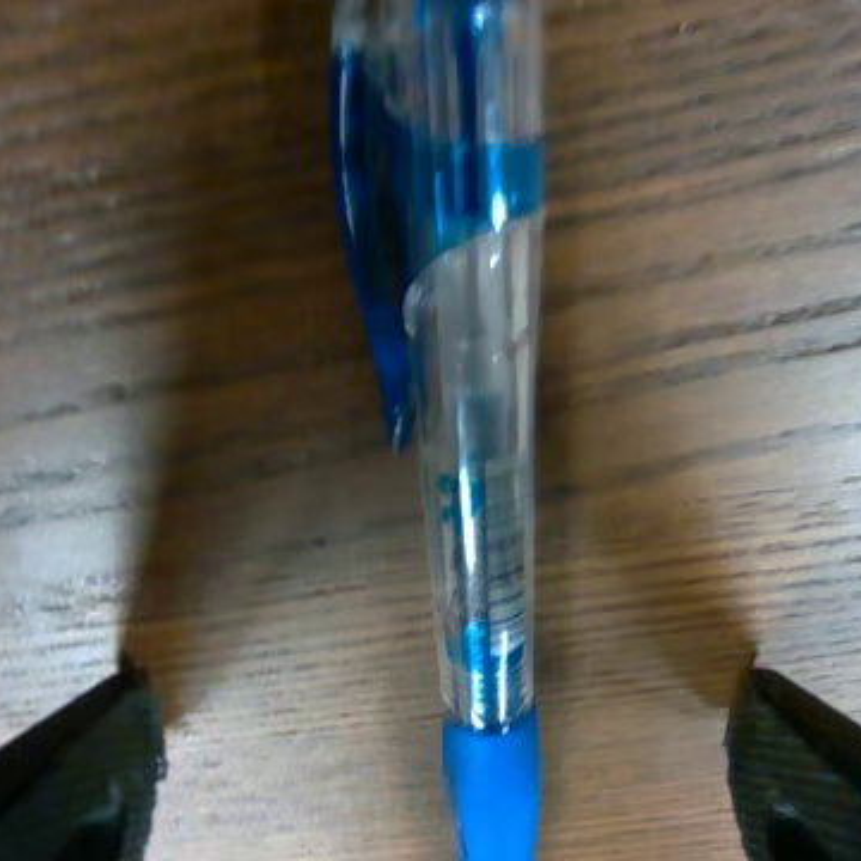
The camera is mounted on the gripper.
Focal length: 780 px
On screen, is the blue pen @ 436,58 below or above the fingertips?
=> The blue pen @ 436,58 appears above the fingertips in the image.
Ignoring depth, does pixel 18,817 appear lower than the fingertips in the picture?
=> Yes.
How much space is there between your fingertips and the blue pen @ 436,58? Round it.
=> The blue pen @ 436,58 is 7 centimetres away.
